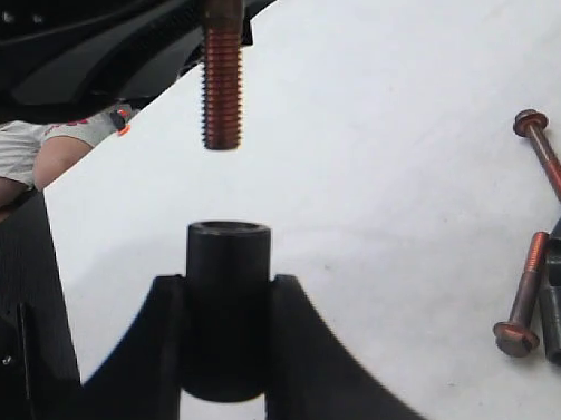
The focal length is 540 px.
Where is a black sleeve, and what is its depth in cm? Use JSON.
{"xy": [228, 286], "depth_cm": 10.5}
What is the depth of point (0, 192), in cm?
145.6
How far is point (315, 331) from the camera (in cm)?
9.1
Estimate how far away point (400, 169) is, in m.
0.41
